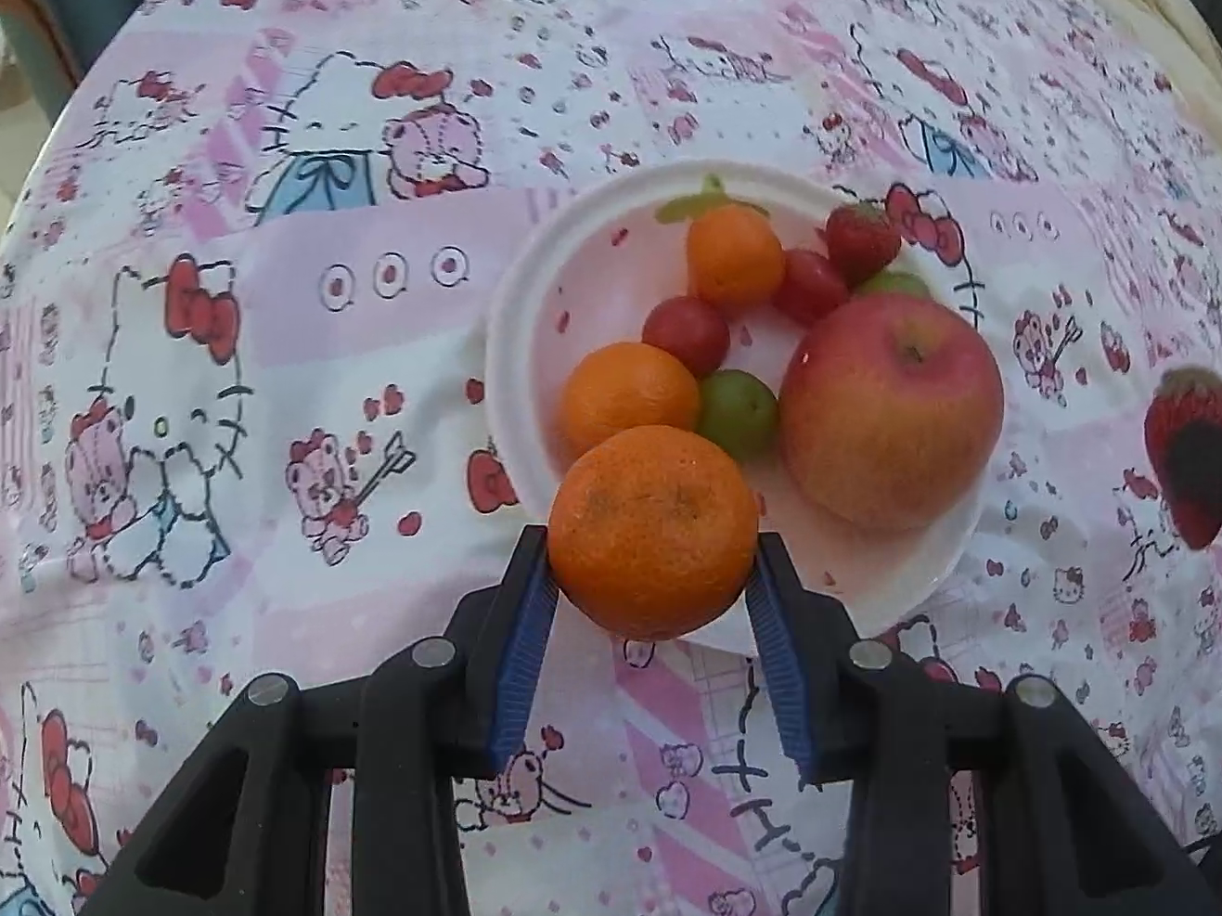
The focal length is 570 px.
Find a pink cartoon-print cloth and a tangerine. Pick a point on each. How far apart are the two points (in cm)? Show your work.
Pink cartoon-print cloth: at (225, 456), depth ≈ 16.8 cm
Tangerine: at (653, 523), depth ≈ 10.0 cm
Difference in the image plane ≈ 15.7 cm
Depth difference = 16.8 - 10.0 = 6.8 cm
Straight-line distance = sqrt(difference in the image plane^2 + depth difference^2) = sqrt(15.7^2 + 6.8^2) = 17.1 cm
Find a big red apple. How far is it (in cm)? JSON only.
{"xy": [890, 397], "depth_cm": 15.4}
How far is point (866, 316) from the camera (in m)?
0.171
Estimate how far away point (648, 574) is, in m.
0.098
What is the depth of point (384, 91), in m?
0.235
